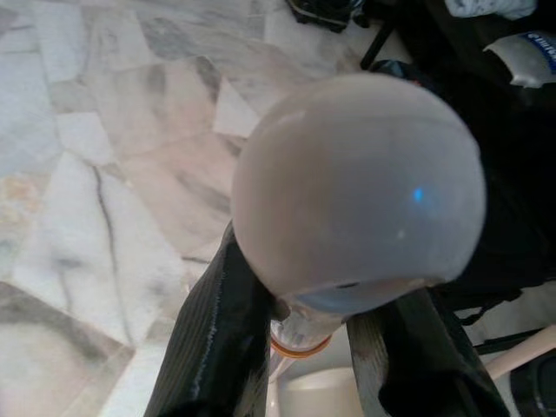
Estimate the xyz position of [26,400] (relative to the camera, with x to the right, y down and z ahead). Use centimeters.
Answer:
(-45.0, 33.9, 62.2)

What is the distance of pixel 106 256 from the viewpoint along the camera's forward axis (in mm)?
773

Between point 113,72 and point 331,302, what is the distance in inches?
44.73

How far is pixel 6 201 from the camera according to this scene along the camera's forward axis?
0.77 metres

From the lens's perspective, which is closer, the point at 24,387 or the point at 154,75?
the point at 24,387

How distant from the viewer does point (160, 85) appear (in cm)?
103.9

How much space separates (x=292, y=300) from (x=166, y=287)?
781 millimetres

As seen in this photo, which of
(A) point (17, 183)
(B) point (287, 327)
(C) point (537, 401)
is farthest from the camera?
(A) point (17, 183)

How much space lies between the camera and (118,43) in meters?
1.07

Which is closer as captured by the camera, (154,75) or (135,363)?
(135,363)

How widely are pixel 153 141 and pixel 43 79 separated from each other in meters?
0.32

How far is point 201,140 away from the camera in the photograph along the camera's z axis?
98.9 centimetres

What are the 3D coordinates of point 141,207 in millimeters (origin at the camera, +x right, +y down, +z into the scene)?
(-338, 0, 846)

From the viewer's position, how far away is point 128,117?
3.111ft

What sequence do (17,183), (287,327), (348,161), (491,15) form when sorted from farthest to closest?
1. (491,15)
2. (17,183)
3. (287,327)
4. (348,161)

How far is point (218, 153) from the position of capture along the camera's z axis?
0.99m

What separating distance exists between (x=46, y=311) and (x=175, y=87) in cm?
68.5

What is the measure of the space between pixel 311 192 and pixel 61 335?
79.7cm

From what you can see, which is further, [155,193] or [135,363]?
[155,193]

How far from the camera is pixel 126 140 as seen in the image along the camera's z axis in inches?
35.99

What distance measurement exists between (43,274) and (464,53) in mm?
1159

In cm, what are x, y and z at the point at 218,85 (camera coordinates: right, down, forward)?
(-20.2, -38.4, 111.8)

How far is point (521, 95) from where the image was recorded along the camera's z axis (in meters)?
0.84
